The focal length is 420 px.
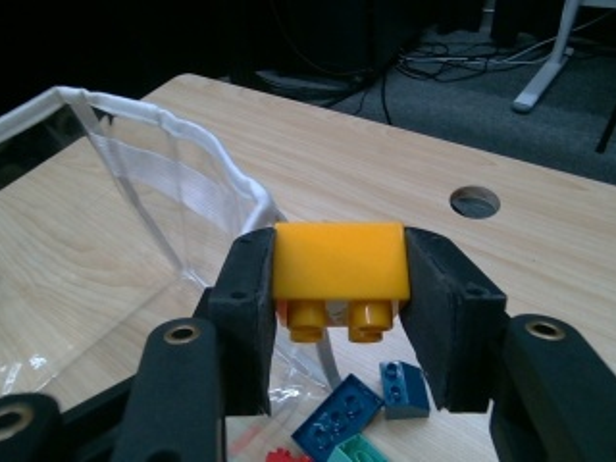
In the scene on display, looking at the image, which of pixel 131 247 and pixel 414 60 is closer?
pixel 131 247

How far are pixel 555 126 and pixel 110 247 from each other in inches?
62.41

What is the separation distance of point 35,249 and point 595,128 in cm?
171.4

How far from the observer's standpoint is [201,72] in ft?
5.932

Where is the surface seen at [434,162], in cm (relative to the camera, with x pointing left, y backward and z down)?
(-14.5, -48.3, -7.9)

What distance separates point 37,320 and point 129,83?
53.72 inches

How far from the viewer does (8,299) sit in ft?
1.393

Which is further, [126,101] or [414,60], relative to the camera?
[414,60]

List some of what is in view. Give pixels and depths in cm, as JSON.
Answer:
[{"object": "yellow brick", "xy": [339, 262], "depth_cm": 9.7}]

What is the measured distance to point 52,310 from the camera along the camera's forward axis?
408 mm

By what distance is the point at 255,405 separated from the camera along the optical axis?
0.248ft

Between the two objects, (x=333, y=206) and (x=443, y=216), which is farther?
(x=333, y=206)

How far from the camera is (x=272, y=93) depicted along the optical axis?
183.7 cm

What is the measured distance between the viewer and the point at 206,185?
265 mm

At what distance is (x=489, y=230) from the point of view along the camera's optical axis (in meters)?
0.406

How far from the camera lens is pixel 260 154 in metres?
0.536

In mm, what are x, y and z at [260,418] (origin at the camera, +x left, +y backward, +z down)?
(35, -312, 141)

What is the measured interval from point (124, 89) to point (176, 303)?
1395 millimetres
